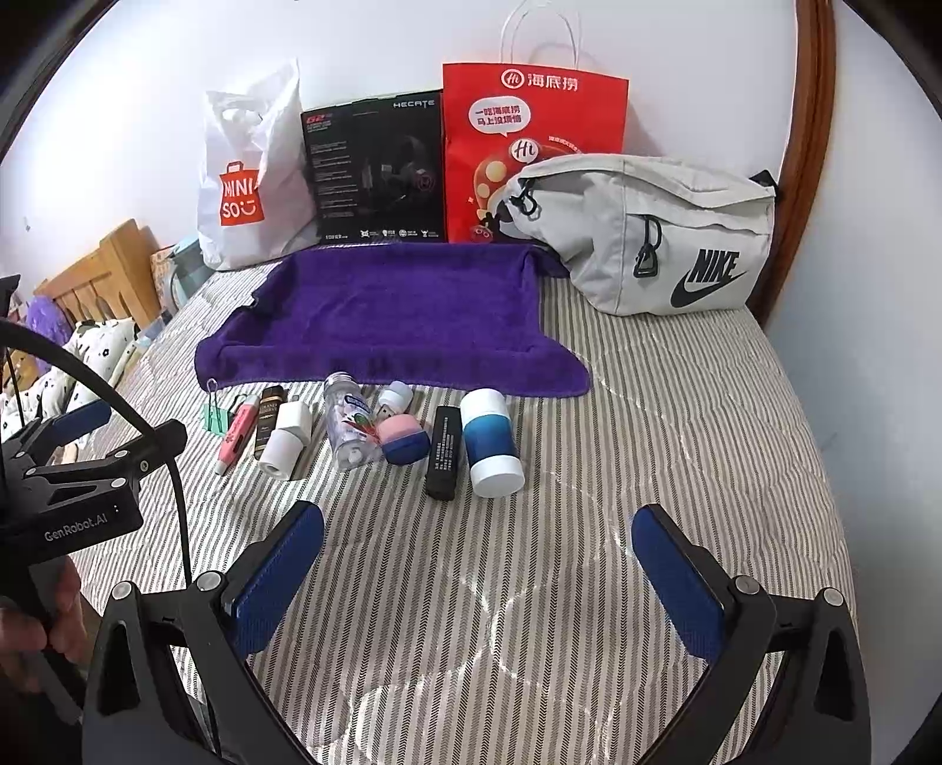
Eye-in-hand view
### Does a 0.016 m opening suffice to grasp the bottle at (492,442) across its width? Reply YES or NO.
NO

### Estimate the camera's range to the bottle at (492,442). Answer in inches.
9.5 in

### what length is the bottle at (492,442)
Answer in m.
0.080 m

